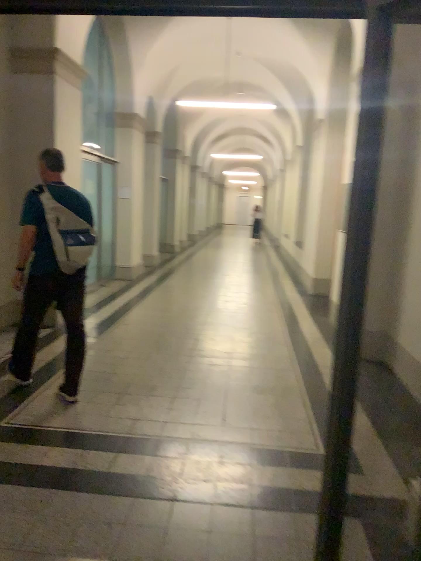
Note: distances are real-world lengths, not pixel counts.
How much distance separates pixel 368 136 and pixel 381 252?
3.31 m

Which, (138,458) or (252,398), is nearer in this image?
(138,458)

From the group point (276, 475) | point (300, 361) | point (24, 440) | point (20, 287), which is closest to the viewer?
point (276, 475)

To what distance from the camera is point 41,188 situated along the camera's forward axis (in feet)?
10.8

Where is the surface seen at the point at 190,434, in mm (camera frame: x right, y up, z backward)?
(-121, -1022, -2982)

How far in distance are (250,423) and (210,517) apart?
1003 millimetres

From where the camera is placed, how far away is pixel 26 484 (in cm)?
239

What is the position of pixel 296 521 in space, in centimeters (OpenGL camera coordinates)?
(41, -117, -221)

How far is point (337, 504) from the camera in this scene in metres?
1.77

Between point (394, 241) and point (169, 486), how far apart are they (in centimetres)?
317

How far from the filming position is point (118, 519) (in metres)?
2.16

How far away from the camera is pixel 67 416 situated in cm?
313

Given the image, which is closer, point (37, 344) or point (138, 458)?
point (138, 458)

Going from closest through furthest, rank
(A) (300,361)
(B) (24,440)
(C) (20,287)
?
(B) (24,440) → (C) (20,287) → (A) (300,361)

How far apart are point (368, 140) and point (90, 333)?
4004 millimetres

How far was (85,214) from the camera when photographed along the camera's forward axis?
3.47 m

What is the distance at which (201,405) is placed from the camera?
11.2 ft

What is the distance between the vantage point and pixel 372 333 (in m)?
4.68

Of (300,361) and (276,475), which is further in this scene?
(300,361)

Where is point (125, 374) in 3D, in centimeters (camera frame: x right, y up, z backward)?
(-72, -85, -394)

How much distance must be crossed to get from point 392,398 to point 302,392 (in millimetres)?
714

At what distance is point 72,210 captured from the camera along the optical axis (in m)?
3.37

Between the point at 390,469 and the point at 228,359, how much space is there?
2.03 metres
